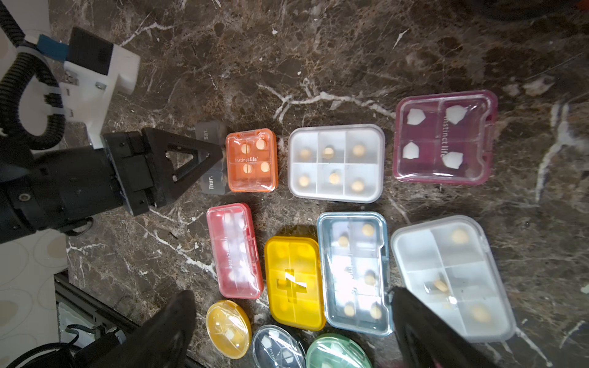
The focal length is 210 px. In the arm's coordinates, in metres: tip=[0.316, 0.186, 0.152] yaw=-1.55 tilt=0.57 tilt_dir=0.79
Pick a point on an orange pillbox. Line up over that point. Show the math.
Orange pillbox: pixel (252, 157)
Going straight down, the gripper lands at: (345, 228)
Gap right in the picture ~ -0.113 m
Gap up in the picture ~ 0.067 m
Picture right, in the arm's axes = (cos(yaw), sin(yaw)) = (cos(-1.55), sin(-1.55)) = (0.021, -1.000)
Picture up, in the arm's axes = (-sin(yaw), cos(yaw)) = (1.000, 0.021)
Move = gap right * picture right + gap up * picture up = -0.113 * (0.021, -1.000) + 0.067 * (1.000, 0.021) = (0.065, 0.114) m
Target = tip + move = (0.316, 0.186) + (0.065, 0.114) = (0.381, 0.300) m
Length of the move = sqrt(0.065**2 + 0.114**2) = 0.131 m
Lined up before moving (within 0.02 m)? 0.131 >= 0.02, so no
